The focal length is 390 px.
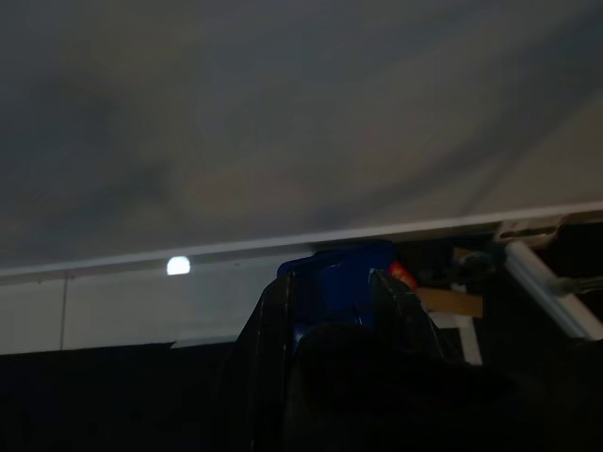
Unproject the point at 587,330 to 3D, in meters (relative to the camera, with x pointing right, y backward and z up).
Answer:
(0.426, -0.574, -0.157)

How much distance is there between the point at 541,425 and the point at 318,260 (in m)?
0.547

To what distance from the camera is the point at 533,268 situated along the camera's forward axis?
60.9 cm

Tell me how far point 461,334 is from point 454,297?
61 mm

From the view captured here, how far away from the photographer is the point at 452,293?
0.631 meters

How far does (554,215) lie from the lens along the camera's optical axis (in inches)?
23.23

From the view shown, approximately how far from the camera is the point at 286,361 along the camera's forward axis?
0.076 metres

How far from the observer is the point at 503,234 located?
618 mm

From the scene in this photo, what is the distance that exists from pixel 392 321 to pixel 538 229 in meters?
0.628

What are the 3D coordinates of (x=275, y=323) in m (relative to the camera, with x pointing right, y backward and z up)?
(-0.007, -0.085, -0.022)

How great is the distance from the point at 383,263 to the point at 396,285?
1.714 feet

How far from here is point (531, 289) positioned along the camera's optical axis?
623mm

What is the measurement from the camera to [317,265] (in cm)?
61.3

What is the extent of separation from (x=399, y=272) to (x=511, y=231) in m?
0.189

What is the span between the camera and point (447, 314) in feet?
2.061

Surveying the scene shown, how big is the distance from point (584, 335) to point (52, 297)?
35.06 inches

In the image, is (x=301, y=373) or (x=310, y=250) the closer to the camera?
(x=301, y=373)

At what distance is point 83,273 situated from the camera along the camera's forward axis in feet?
2.136

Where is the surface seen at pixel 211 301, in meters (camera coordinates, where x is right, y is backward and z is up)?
(-0.163, -0.659, -0.131)
